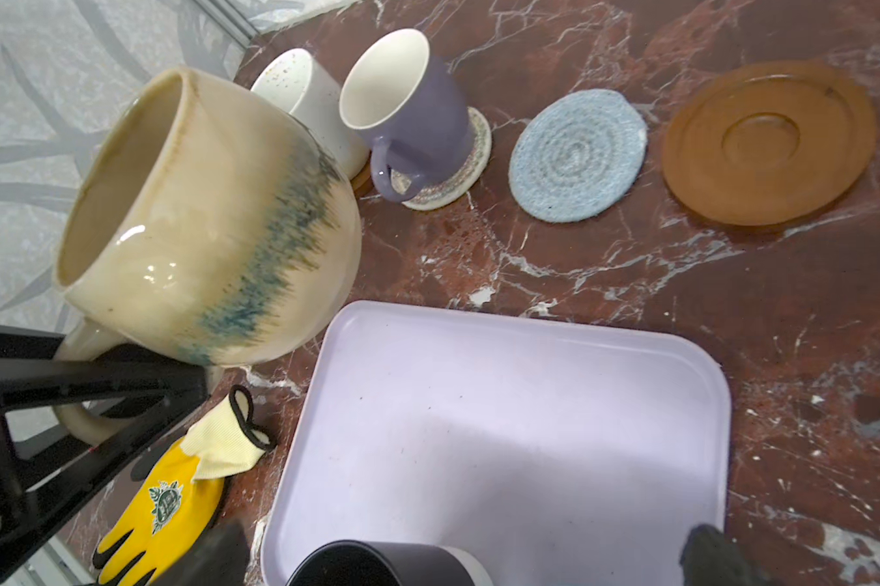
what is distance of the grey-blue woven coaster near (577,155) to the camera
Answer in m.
I'd say 0.335 metres.
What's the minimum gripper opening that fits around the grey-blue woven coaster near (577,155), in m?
The grey-blue woven coaster near (577,155): about 0.106 metres.
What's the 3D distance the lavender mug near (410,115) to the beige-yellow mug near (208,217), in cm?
I'd say 22.1 centimetres.
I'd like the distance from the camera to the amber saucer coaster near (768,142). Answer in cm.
About 27.1 centimetres from the camera.
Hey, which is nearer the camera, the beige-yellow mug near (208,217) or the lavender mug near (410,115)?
The beige-yellow mug is nearer.
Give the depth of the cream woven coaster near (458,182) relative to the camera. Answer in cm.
The cream woven coaster near (458,182) sits about 38.5 centimetres away.
